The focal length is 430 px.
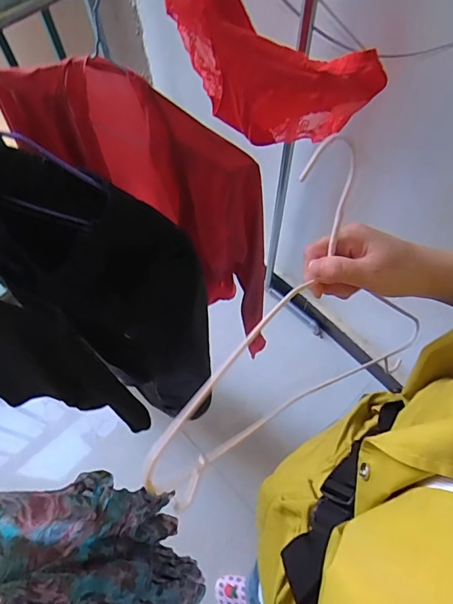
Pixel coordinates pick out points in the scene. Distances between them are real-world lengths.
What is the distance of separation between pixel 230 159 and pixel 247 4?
0.443m

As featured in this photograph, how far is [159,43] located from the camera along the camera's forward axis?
1102 mm

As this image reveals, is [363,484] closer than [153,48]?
Yes

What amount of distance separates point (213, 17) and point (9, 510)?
68.9 cm

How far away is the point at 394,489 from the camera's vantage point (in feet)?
0.870

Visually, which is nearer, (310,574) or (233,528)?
(310,574)

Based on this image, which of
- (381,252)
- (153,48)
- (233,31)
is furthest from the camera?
(153,48)

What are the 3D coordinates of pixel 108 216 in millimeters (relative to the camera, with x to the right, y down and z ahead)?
(-134, -98, 484)

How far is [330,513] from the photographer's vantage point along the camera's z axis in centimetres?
35.9

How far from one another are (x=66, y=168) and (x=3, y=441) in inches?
73.50

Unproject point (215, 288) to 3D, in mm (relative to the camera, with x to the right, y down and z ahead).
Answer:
(-23, -29, 894)

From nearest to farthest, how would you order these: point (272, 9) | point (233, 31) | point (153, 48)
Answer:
point (233, 31), point (272, 9), point (153, 48)

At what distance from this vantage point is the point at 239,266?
2.293 ft

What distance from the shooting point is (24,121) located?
23.46 inches

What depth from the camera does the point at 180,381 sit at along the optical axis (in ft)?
2.810

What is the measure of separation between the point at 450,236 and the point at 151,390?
0.713 m

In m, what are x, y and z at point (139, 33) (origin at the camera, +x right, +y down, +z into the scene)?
(-0.233, -0.722, 1.126)

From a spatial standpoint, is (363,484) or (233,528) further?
(233,528)

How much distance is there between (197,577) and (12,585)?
0.669m

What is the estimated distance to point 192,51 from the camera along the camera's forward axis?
28.65 inches

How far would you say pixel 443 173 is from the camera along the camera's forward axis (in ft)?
2.206

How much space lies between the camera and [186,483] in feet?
3.959

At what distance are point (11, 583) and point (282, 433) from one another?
38.23 inches
